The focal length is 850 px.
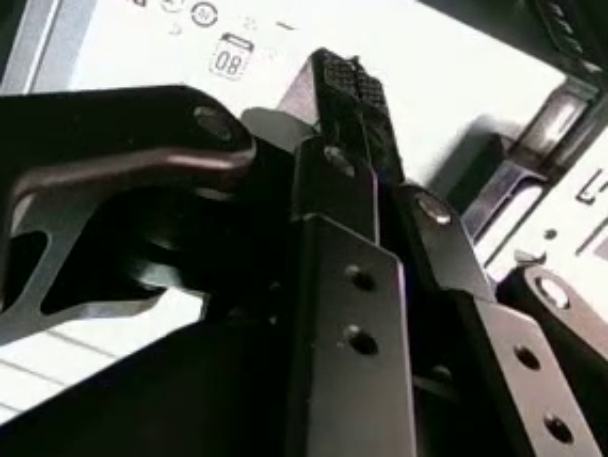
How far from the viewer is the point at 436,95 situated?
0.703ft

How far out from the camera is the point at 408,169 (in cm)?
22.9

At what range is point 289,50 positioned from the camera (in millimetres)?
208

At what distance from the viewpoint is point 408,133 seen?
22.2cm

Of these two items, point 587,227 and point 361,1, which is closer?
point 361,1

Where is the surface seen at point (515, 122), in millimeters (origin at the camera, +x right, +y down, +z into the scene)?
(55, -28, 219)

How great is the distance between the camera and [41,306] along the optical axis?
10.2 centimetres

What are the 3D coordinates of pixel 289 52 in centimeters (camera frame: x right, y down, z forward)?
(-0.4, -4.4, 20.8)

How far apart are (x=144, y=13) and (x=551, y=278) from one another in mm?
124

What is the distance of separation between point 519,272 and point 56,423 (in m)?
0.074

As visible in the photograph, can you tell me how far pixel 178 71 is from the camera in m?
0.213

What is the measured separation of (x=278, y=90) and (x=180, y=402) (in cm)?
14.7

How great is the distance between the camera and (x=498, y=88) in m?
0.213

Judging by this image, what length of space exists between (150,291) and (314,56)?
0.068 metres

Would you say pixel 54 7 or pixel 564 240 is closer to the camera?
pixel 54 7

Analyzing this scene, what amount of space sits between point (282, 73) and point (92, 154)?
0.122 meters

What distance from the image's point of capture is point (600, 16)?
9.83 inches

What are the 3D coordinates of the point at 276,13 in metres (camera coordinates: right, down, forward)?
(-0.007, -0.052, 0.202)

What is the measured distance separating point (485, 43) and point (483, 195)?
0.040m

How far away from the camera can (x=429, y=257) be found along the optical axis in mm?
115
